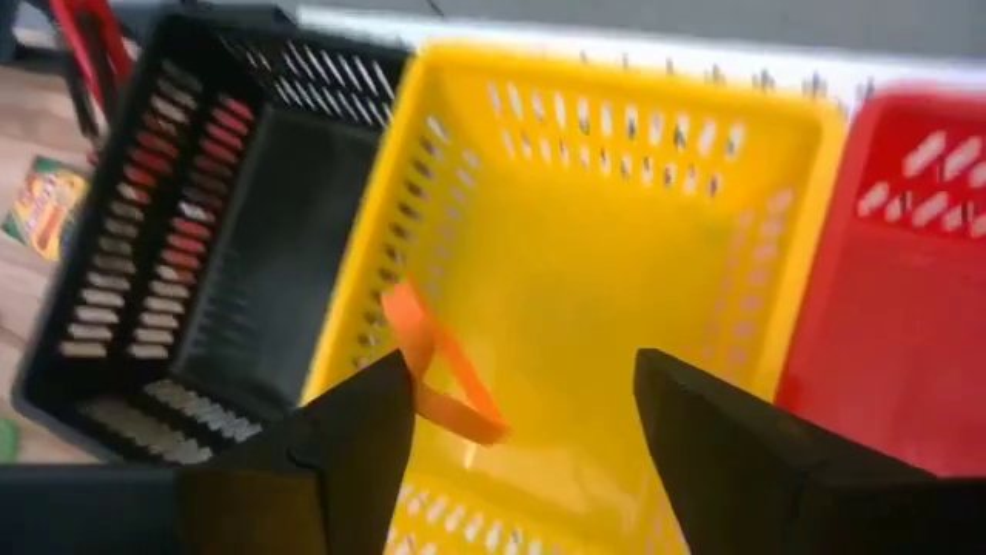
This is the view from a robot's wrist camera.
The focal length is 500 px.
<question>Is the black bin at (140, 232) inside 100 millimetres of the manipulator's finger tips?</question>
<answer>no</answer>
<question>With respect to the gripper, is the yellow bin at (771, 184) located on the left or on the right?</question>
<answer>right</answer>
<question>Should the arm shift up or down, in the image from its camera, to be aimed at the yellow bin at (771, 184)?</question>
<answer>up</answer>
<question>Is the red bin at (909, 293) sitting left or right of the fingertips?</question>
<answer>right</answer>
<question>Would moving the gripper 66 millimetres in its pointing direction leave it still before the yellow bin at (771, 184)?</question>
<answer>no</answer>
